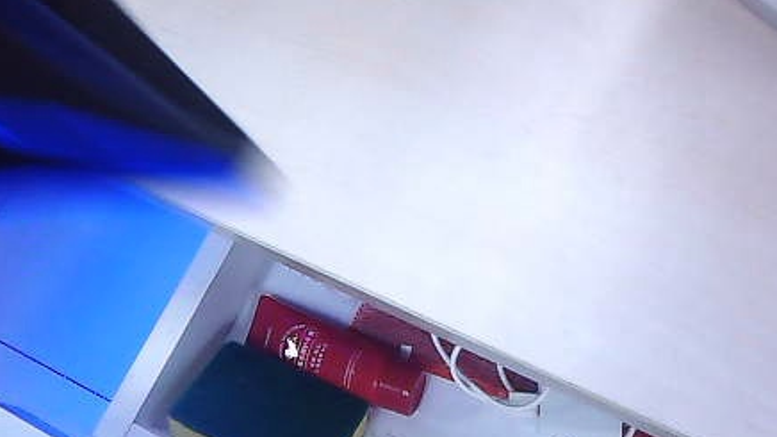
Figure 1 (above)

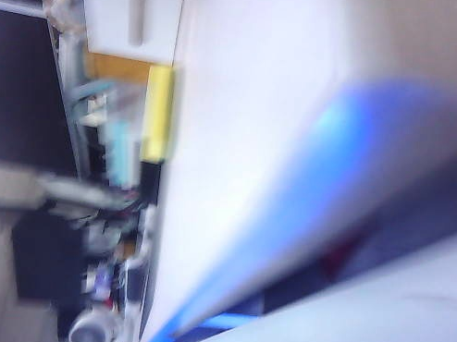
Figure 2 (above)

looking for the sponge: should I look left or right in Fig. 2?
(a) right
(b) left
(b) left
